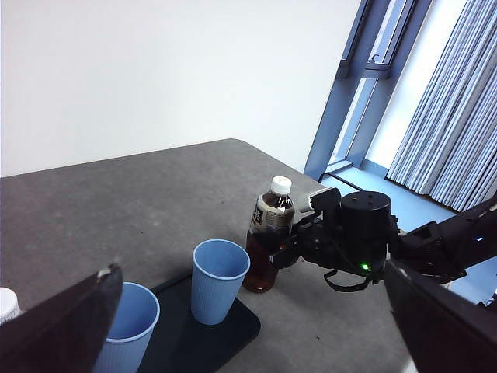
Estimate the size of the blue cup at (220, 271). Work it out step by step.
Physical size ≈ 12.5 cm
Edges: (218, 322), (222, 239)
Size in pixels = √((222 − 218)² + (322 − 239)²) = 83 px
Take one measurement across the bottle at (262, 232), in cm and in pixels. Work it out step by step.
Physical size ≈ 6.1 cm
Edges: (249, 228), (285, 239)
Size in pixels = √((285 − 249)² + (239 − 228)²) = 38 px
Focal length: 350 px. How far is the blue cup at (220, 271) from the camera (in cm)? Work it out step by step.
Depth = focal length × physical size / size in pixels = 350 × 12.5 / 83 = 52.7 cm
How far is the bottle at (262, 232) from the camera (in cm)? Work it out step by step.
Depth = focal length × physical size / size in pixels = 350 × 6.1 / 38 = 56.2 cm
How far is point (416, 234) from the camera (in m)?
0.487
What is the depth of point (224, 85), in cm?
110.0
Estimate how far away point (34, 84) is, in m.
0.688
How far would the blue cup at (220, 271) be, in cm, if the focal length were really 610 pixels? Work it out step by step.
Depth = focal length × physical size / size in pixels = 610 × 12.5 / 83 = 91.9 cm
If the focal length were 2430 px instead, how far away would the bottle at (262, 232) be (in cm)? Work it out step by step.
Depth = focal length × physical size / size in pixels = 2430 × 6.1 / 38 = 390.1 cm
